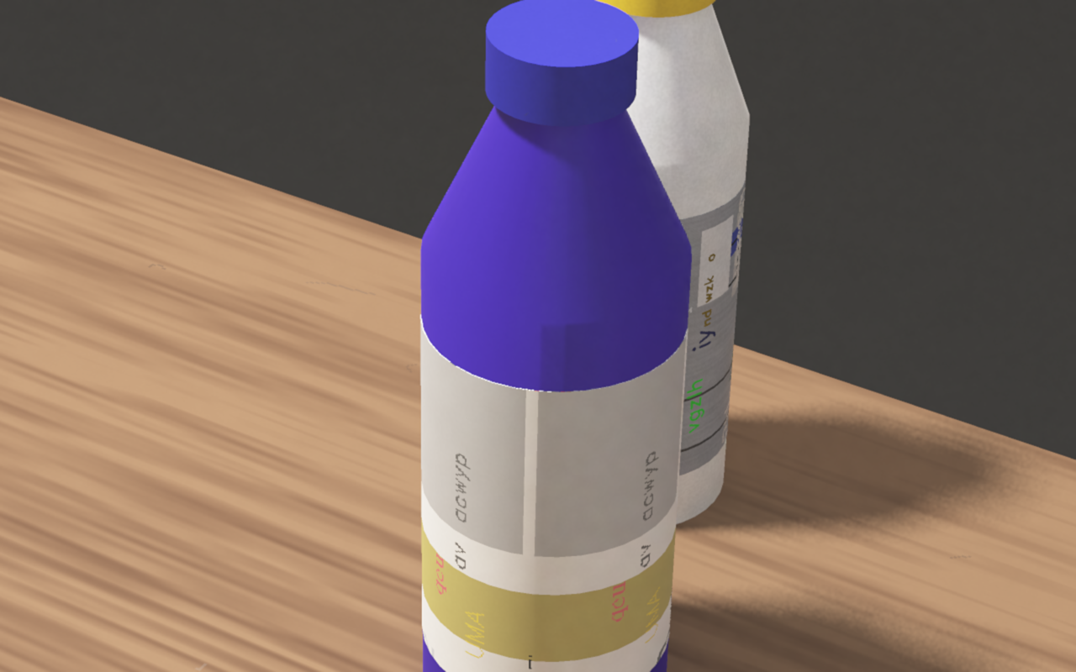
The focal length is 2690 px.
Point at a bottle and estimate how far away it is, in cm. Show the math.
Pixel: (552, 364)
Endpoints: (420, 336), (687, 336)
Size in the image = 687 - 420 = 267 px
Real size ≈ 5.5 cm
Distance = focal length * real size / size in the image = 2690 * 5.5 / 267 = 55.4 cm
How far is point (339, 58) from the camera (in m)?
2.568
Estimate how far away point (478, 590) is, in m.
0.575
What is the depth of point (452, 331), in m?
0.544
